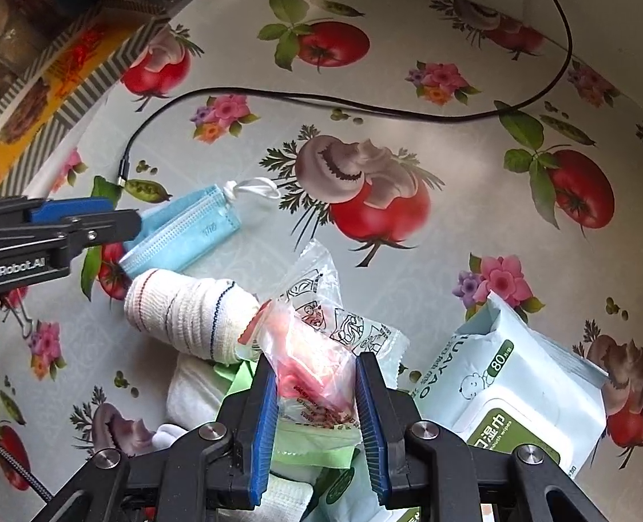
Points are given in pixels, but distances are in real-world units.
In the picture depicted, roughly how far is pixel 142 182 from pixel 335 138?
15.9cm

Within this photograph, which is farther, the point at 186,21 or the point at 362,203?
the point at 186,21

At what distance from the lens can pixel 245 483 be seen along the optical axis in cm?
6.6

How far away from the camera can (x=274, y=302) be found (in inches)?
5.04

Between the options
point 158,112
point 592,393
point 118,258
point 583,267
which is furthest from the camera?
point 158,112

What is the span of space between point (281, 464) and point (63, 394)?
20.0 cm

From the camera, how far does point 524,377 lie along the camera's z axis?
0.131 m

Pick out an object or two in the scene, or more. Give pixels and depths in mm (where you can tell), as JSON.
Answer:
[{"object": "black cable", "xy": [371, 107]}, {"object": "green cloth", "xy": [305, 449]}, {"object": "fruit-printed tablecloth", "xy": [428, 285], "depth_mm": 207}]

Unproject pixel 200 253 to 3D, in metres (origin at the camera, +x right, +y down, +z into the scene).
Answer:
(-0.077, -0.005, 0.217)

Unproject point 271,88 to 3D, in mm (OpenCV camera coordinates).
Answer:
(-41, -145, 269)

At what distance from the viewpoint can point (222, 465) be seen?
0.070m

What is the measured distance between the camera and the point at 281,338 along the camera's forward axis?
0.388 feet

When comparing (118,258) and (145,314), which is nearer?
(145,314)

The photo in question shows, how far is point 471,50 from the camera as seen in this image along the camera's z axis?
0.264 meters

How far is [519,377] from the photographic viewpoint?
131mm

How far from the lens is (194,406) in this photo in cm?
18.2

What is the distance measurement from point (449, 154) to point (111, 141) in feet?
0.952

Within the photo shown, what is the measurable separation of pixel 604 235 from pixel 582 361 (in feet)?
0.369
